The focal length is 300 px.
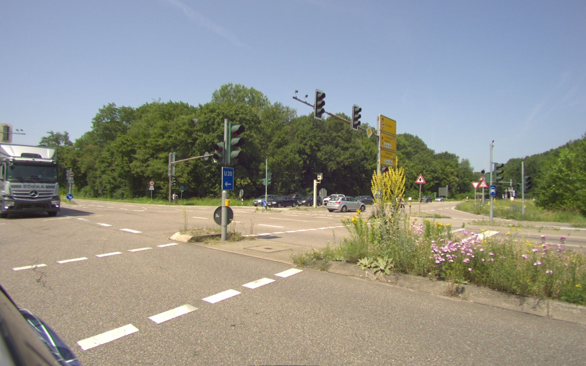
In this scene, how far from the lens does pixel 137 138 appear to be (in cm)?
5629

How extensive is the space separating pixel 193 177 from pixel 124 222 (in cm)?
3737

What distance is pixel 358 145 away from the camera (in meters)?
64.1

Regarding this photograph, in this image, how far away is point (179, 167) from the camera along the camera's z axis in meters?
47.4

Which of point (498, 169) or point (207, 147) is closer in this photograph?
point (498, 169)

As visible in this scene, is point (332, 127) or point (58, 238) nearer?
point (58, 238)

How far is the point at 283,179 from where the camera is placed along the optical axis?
196ft

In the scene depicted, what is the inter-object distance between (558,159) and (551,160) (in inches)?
23.1

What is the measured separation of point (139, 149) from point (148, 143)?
4.52 metres

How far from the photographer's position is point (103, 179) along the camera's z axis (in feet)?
224

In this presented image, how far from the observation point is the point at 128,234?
1001 centimetres

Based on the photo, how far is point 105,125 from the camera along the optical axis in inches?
2985

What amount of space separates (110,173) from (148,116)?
14146mm

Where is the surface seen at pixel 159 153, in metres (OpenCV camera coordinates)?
(-22.44, -4.76, 52.86)

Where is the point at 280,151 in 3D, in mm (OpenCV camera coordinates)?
(-1299, -4771, 49480)

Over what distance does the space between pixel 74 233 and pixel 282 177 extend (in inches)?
2033

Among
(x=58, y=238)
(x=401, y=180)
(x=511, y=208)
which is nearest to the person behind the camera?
(x=401, y=180)

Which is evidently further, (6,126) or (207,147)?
(207,147)

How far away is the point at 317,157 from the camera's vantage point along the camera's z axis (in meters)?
58.1

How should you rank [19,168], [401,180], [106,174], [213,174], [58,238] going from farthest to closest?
[106,174]
[213,174]
[19,168]
[58,238]
[401,180]

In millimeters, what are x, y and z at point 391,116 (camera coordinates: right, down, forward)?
(6656, -4095, 19743)

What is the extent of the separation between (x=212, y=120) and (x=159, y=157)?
15.4 metres

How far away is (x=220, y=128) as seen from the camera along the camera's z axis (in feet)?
152
